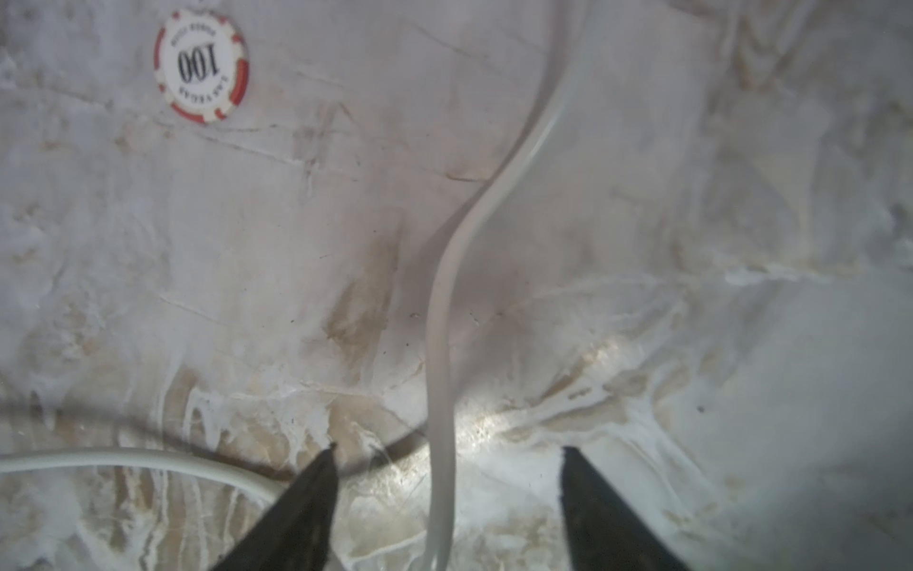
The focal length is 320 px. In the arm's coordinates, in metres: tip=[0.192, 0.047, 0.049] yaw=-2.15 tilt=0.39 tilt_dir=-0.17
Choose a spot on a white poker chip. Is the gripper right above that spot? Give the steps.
White poker chip: at (201, 54)
Where the gripper would land: (466, 403)
Error right in the picture ~ -0.108 m
Error up in the picture ~ 0.132 m
Picture right, in the arm's axes = (cos(yaw), sin(yaw)) = (cos(-2.15), sin(-2.15)) = (-0.547, -0.837)
Picture up, in the arm's axes = (-sin(yaw), cos(yaw)) = (0.837, -0.547)
Move = error right * picture right + error up * picture up = -0.108 * (-0.547, -0.837) + 0.132 * (0.837, -0.547) = (0.170, 0.018) m
Goal = tip + move = (0.192, 0.047) + (0.170, 0.018) = (0.362, 0.065) m
Length of the move = sqrt(0.170**2 + 0.018**2) = 0.171 m
Lined up (within 0.02 m)? 0.171 >= 0.02, so no
